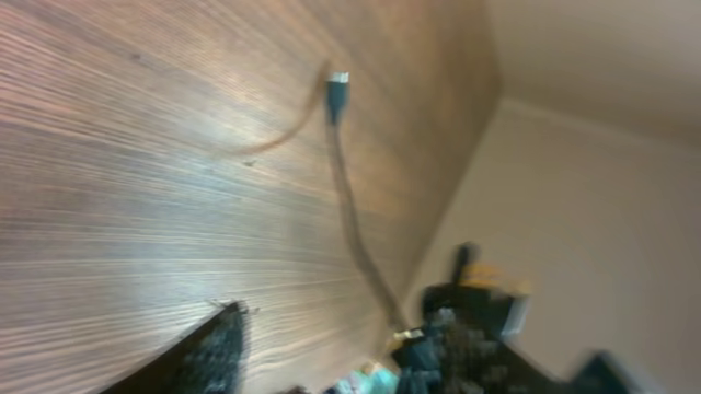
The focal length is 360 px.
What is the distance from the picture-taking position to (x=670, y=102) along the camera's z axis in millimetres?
637

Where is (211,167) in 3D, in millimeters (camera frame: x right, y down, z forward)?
(-112, -24, 285)

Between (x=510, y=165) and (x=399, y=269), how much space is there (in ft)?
1.291

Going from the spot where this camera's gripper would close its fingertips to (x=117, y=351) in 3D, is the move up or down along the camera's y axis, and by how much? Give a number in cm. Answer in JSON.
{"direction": "down", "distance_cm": 9.0}

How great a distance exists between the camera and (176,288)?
1.001 ft

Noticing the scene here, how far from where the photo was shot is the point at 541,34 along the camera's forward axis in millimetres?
603

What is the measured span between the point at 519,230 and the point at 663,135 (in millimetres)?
352

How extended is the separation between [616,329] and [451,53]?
681 mm

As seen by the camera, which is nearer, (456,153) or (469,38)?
(469,38)

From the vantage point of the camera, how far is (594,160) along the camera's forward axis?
0.819 meters

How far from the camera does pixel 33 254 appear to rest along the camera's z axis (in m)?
0.208

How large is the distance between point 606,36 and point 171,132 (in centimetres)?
62.7

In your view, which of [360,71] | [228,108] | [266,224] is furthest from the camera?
[360,71]

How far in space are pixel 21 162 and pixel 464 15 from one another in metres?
0.570

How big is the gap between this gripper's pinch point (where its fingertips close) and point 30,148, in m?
0.202

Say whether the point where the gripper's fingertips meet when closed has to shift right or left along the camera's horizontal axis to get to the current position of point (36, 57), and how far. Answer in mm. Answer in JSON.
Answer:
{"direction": "left", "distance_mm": 155}

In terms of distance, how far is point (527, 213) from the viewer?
86.0cm

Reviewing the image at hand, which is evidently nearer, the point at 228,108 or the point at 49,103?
the point at 49,103

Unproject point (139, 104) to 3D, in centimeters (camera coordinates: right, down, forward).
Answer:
(-13.3, -5.9, 22.1)

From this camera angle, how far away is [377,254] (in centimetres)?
65.5

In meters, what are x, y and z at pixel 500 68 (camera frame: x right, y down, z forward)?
(0.330, -0.289, 0.786)

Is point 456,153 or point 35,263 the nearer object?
point 35,263

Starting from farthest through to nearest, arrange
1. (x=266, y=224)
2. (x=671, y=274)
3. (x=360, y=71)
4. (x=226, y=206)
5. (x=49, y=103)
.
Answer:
1. (x=671, y=274)
2. (x=360, y=71)
3. (x=266, y=224)
4. (x=226, y=206)
5. (x=49, y=103)

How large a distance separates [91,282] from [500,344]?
272 mm

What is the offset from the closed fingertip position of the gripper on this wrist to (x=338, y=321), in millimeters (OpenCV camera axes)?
(-22, 188, 542)

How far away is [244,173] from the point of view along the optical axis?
0.315 meters

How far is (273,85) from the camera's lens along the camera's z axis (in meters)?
0.302
